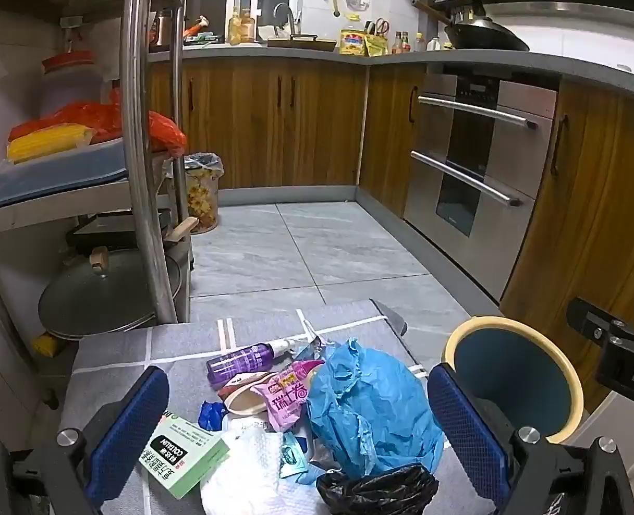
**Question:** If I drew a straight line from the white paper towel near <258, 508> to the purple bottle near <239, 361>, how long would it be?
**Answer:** 20.8cm.

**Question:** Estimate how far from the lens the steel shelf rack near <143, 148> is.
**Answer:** 35.0cm.

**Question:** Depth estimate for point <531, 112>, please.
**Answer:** 61.5cm.

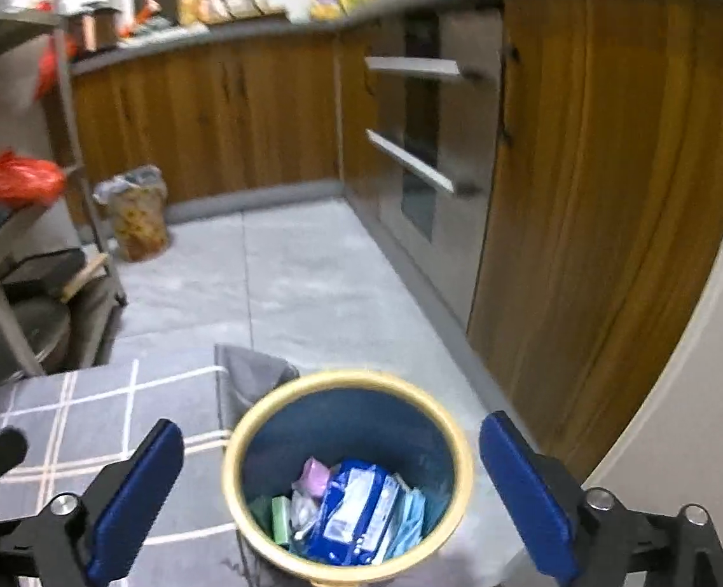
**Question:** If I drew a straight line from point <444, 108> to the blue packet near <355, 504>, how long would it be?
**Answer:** 70.0cm.

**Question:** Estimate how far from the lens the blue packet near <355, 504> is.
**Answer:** 46.3cm.

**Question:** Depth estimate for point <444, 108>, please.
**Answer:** 69.5cm.

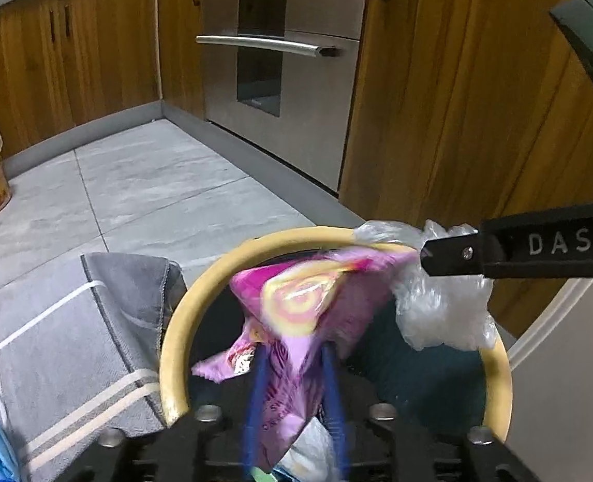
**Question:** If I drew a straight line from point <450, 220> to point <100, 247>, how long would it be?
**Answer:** 72.0cm.

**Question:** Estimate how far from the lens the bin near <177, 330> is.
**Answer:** 20.1cm.

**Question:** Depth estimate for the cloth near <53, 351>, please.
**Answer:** 20.5cm.

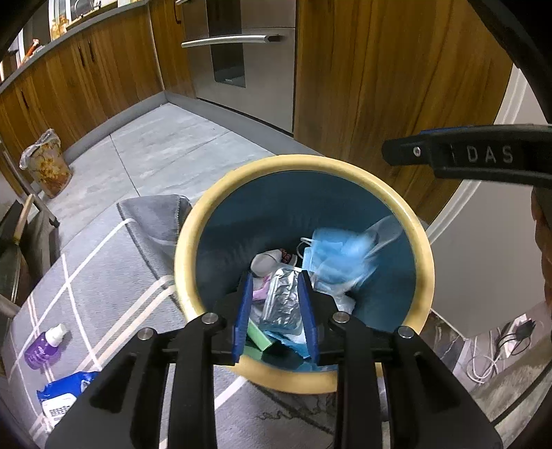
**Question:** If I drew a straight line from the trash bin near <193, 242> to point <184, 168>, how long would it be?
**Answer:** 57.6cm.

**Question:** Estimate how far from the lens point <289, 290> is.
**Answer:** 28.6cm.

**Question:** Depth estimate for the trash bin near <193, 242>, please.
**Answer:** 19.3cm.

